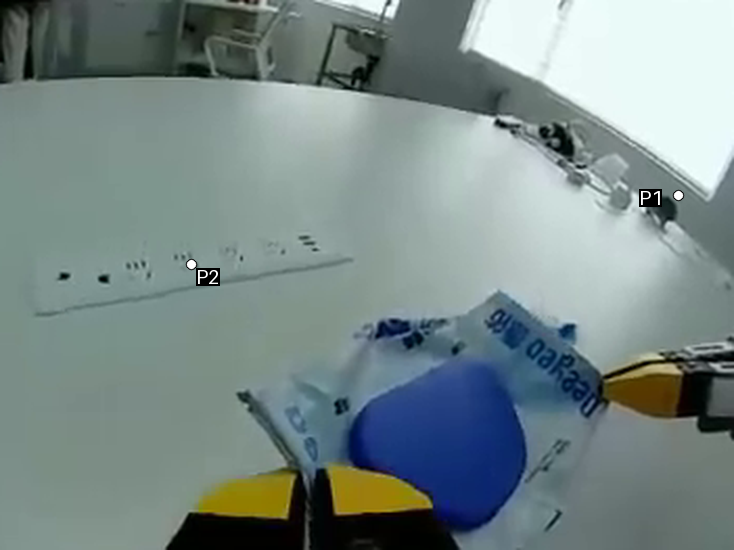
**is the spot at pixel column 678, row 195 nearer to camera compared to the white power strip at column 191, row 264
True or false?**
false

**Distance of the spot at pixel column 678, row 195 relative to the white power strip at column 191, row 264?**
about 88.9 inches

